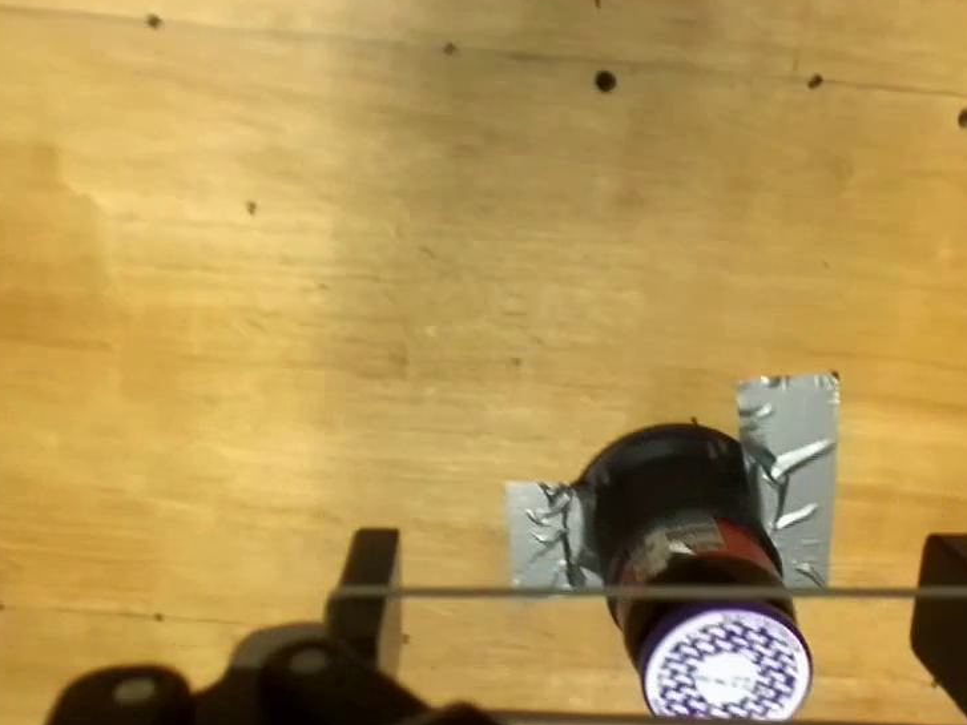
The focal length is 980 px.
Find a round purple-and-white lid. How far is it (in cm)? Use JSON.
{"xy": [724, 656], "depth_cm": 37.0}
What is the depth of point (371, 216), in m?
0.446
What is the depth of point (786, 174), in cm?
43.6
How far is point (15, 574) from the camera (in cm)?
51.8
